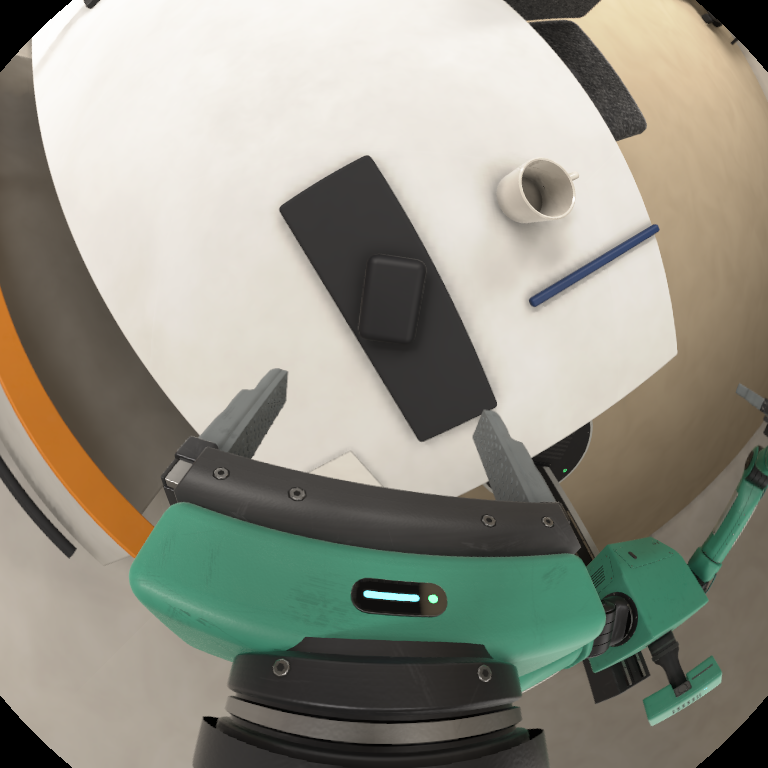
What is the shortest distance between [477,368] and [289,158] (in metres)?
0.431

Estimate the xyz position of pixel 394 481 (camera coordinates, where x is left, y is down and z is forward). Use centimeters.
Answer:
(-2.1, 19.2, 56.5)

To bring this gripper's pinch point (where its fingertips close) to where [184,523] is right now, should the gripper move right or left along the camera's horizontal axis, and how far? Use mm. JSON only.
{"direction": "left", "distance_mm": 43}

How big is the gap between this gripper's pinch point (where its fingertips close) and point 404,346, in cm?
27.6

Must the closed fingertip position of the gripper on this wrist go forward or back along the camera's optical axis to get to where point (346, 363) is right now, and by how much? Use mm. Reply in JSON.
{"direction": "forward", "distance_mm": 302}

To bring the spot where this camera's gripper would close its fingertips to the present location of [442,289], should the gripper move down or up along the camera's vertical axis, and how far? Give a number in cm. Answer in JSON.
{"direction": "up", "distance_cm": 14.4}

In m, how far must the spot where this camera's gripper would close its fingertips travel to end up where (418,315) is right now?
0.253

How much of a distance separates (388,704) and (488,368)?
0.479 metres

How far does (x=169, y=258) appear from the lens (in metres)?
0.388

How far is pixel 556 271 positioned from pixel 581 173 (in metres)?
0.185

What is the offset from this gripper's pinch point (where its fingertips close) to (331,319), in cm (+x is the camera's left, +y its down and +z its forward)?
(8.0, -10.9, 27.3)

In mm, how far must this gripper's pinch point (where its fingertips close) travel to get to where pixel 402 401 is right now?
305

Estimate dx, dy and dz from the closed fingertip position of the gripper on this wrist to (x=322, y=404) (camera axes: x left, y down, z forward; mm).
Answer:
(105, 22, 332)

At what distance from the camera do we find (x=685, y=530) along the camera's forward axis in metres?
1.700

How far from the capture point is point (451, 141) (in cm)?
32.2

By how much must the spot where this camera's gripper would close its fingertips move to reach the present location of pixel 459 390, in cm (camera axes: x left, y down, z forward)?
(-11.8, -0.2, 29.4)

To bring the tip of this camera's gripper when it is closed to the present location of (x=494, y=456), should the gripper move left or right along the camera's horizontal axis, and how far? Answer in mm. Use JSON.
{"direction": "right", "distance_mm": 54}

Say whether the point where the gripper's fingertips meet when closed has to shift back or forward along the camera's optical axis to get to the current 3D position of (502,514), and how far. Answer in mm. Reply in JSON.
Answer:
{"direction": "back", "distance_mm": 91}

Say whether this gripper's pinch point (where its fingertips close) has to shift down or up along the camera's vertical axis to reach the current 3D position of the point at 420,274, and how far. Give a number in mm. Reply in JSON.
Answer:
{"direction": "up", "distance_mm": 152}

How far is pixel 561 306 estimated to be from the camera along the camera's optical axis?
41.8 cm
